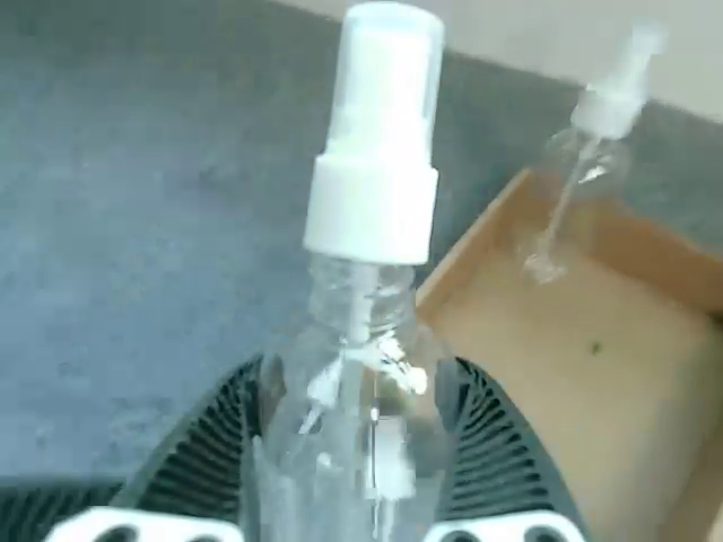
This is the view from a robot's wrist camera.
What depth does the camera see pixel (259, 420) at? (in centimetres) 10.2 centimetres, roughly.
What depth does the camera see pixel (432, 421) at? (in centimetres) 9.7 centimetres, roughly.
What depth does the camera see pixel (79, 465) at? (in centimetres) 26.0 centimetres, roughly.
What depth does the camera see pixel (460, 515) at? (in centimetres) 8.0 centimetres, roughly.
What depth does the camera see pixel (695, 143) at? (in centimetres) 34.7 centimetres, roughly.
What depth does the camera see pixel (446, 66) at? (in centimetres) 40.5 centimetres, roughly.
